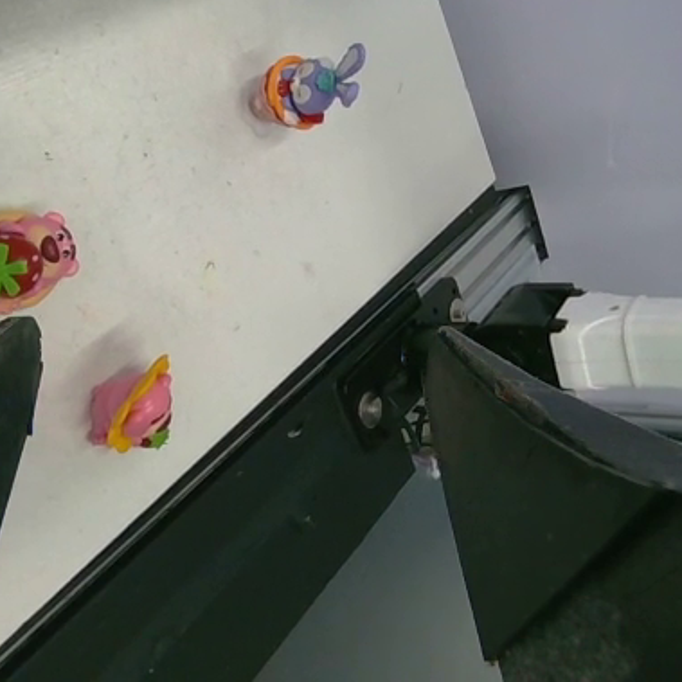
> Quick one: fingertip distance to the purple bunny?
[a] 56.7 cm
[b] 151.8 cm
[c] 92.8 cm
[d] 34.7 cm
d
